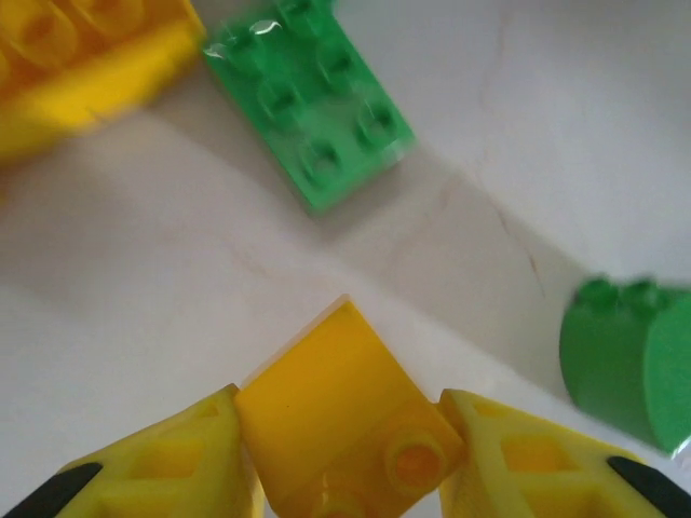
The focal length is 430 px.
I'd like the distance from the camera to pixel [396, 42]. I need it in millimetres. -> roughly 124 mm
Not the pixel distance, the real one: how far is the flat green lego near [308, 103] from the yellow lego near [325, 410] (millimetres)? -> roughly 68 mm
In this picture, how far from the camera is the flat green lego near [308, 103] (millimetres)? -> roughly 100 mm
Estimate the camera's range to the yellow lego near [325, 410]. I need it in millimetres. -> roughly 77 mm
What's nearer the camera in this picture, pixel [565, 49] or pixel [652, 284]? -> pixel [652, 284]
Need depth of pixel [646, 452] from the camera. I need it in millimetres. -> roughly 134 mm
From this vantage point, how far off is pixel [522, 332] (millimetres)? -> roughly 128 mm
